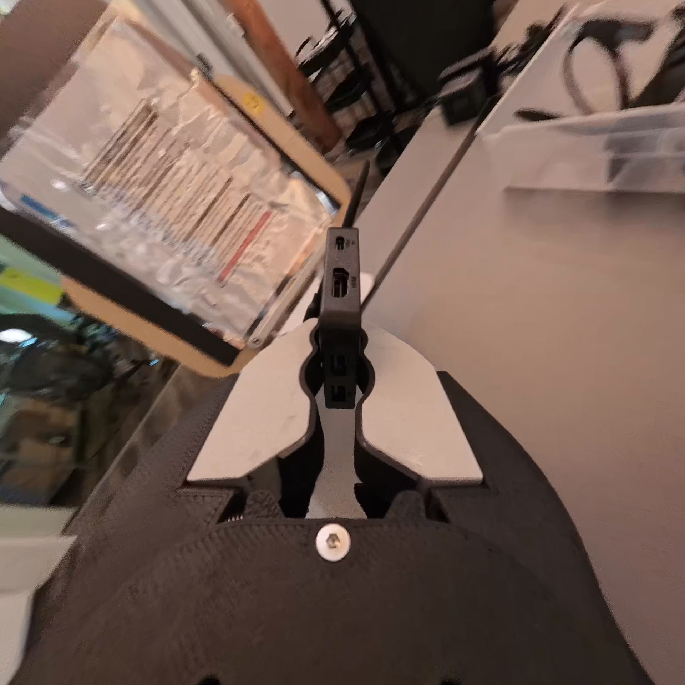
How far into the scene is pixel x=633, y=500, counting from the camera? about 0.228 metres
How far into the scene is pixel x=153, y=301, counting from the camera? about 0.358 metres
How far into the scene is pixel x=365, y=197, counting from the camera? about 2.060 metres
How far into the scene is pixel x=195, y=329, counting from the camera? about 0.380 metres
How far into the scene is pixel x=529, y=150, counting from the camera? about 0.363 metres
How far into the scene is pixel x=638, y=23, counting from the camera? about 0.320 metres
